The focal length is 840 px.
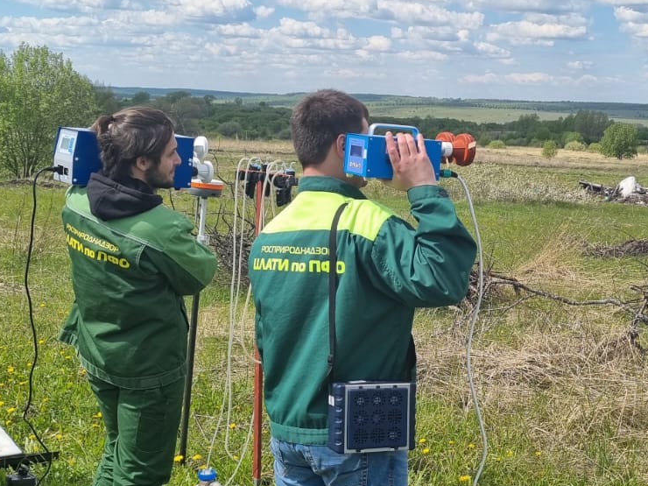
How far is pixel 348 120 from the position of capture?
8.97 feet

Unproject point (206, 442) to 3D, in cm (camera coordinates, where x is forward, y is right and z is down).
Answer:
(567, -78, 133)

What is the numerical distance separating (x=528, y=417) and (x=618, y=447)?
2.23 feet

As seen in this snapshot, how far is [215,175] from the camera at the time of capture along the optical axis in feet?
13.6

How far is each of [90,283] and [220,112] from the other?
2447 inches

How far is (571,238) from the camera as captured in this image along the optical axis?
1328 cm

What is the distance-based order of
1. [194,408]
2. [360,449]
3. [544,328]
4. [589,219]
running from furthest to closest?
[589,219] → [544,328] → [194,408] → [360,449]

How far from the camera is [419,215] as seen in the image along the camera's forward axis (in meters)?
2.50

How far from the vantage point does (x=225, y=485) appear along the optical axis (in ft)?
15.1

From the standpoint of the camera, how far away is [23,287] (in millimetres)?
10726

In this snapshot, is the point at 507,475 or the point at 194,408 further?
the point at 194,408

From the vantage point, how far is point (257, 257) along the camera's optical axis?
110 inches

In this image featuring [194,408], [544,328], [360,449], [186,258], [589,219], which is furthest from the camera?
[589,219]

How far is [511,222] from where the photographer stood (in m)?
19.7

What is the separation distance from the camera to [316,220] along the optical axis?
2.63m

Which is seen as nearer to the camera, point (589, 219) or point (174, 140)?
point (174, 140)

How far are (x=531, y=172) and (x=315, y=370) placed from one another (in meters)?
34.6

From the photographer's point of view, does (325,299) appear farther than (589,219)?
No

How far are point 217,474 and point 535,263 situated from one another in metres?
7.45

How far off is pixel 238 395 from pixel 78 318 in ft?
9.60

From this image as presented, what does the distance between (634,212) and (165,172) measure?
76.8 feet

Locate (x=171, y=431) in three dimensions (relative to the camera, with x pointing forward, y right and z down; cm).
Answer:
(365, -65, 81)

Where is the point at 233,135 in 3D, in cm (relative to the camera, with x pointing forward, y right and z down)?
(5215, -543, -654)
